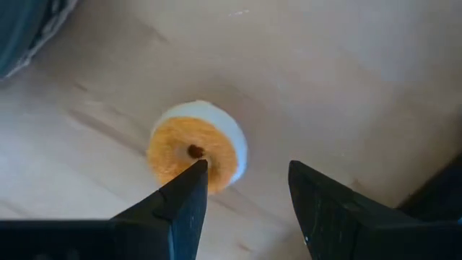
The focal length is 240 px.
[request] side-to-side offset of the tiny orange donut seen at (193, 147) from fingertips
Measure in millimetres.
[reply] 29 millimetres to the left to line up with the tiny orange donut seen at (193, 147).
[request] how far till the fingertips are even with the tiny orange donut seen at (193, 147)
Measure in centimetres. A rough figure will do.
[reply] Close to 1 centimetre.
